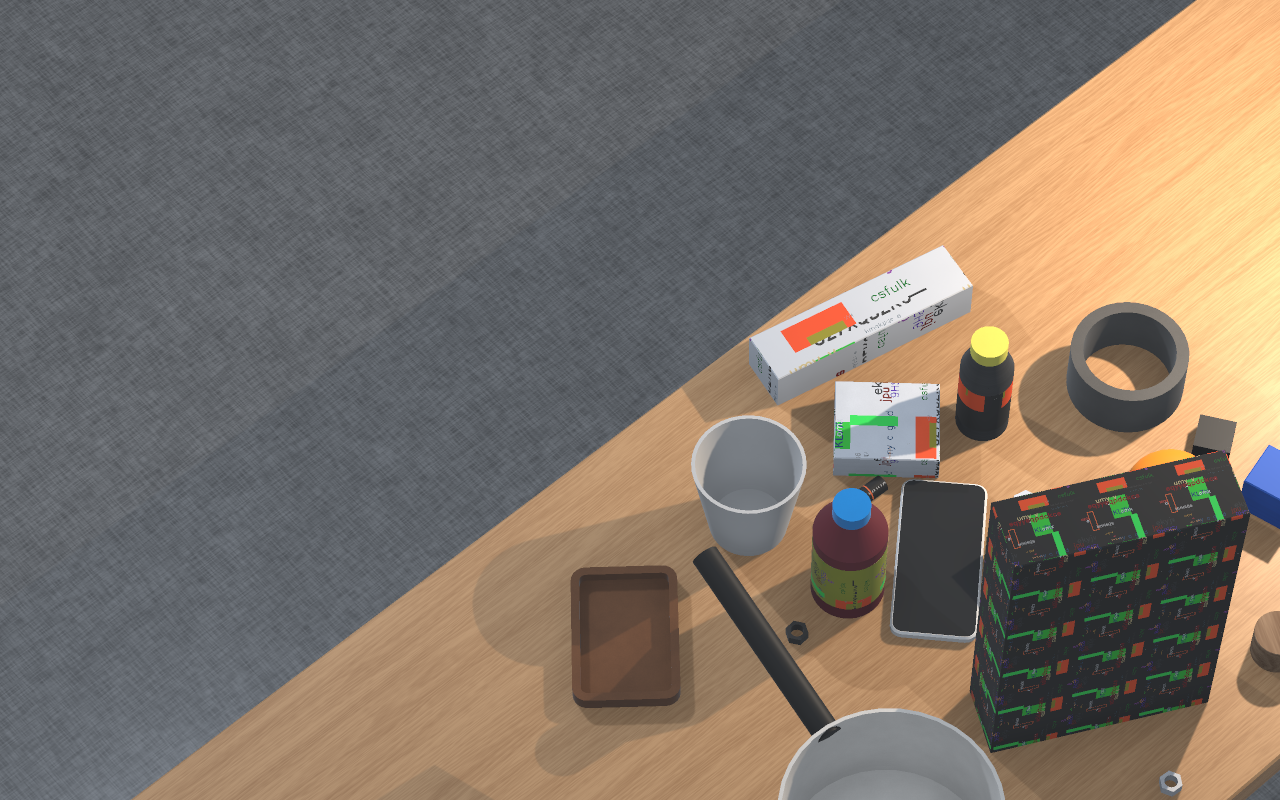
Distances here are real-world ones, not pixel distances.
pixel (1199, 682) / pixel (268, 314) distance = 1.63 meters
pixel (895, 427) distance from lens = 3.12 meters
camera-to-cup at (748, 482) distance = 3.11 meters
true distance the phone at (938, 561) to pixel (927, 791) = 0.20 meters
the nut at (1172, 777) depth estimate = 2.97 meters
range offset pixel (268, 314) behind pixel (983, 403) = 1.23 meters
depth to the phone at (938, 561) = 3.08 meters
